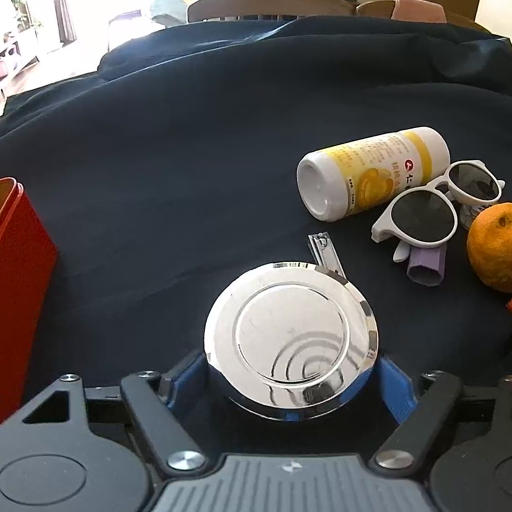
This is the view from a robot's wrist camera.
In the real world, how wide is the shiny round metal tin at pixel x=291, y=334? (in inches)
Somewhere near 2.8 inches.
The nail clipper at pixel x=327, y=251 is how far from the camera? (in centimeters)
About 20.5 centimeters.
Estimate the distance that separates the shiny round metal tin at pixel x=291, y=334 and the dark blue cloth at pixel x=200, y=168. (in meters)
0.171 meters
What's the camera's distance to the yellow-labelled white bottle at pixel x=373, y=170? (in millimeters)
Depth: 205 millimeters.
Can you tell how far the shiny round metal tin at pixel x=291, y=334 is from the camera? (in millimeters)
141 millimeters or so.
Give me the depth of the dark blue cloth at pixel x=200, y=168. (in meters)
0.258 meters or so.
